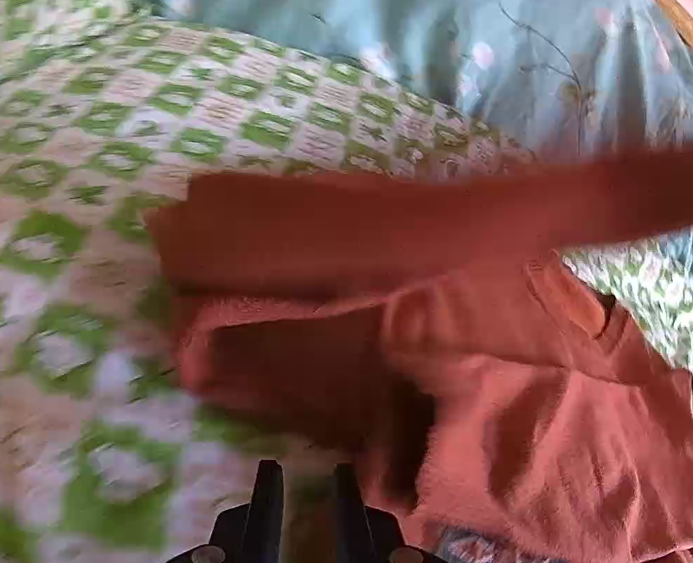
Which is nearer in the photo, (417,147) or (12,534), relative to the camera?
(12,534)

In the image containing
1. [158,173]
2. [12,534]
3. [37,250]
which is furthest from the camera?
[158,173]

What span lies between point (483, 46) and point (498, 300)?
30.8 centimetres

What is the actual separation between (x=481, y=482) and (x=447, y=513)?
0.029 meters

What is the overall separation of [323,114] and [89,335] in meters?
0.300

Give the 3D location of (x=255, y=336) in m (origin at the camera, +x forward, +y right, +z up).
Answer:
(0.185, -0.040, -0.024)

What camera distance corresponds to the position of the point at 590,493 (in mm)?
225

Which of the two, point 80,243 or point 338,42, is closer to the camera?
point 80,243

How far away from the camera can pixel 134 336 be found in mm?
176

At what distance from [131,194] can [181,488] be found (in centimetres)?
18.2

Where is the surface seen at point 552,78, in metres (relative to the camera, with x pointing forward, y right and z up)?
(0.442, 0.252, 0.258)

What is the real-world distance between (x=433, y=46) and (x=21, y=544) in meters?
0.536

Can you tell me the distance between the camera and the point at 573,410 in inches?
10.59

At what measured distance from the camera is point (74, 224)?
20.4cm

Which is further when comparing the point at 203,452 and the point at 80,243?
the point at 80,243

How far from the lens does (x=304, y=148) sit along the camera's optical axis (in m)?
0.342

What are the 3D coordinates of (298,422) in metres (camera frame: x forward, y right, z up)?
(0.181, -0.021, -0.062)

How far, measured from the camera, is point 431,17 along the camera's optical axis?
1.343 feet

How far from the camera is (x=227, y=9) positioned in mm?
394

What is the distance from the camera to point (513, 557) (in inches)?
6.73

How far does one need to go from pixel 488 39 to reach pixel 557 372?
1.209 feet

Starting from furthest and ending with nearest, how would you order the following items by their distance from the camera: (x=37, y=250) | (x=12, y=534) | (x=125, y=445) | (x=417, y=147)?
(x=417, y=147), (x=37, y=250), (x=125, y=445), (x=12, y=534)

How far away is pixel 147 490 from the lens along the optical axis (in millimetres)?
130
